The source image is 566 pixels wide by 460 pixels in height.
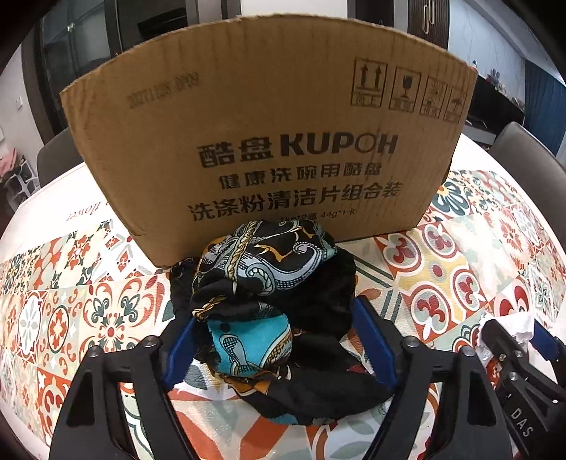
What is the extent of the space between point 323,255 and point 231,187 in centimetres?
5.8

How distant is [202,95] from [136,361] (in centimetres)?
10.3

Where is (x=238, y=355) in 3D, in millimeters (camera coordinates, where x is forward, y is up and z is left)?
(82, -49, 18)

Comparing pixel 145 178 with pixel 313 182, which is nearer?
pixel 145 178

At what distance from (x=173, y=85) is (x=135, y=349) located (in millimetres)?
103

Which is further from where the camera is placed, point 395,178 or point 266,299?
point 395,178

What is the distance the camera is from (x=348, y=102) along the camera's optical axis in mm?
79

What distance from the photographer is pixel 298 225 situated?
10.4cm

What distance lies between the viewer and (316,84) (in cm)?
7.2

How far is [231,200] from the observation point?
11.5cm

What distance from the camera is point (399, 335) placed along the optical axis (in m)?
0.07

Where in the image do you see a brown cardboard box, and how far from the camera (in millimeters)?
(269, 134), 89 millimeters

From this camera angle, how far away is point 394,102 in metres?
0.08

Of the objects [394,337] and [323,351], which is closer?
[394,337]

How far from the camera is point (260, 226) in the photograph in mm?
108

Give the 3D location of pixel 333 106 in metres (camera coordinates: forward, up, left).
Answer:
(0.081, 0.059, -0.023)

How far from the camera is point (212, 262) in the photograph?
0.10 metres

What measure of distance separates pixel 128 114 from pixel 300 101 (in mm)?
75
